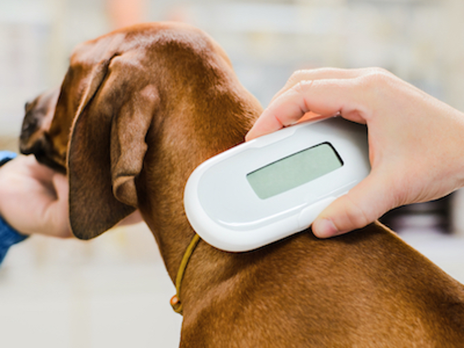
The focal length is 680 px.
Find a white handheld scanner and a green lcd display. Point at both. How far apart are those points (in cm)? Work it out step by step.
White handheld scanner: pixel (275, 183), depth ≈ 46.0 cm
Green lcd display: pixel (294, 170), depth ≈ 46.3 cm
Difference in the image plane ≈ 1.6 cm
Depth difference = 46.3 - 46.0 = 0.3 cm
Total distance = √(difference in the image plane² + depth difference²) = √(1.6² + 0.3²) = 1.6 cm
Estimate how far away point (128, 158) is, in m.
0.48
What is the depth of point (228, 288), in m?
0.47
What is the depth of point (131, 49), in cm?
51.5
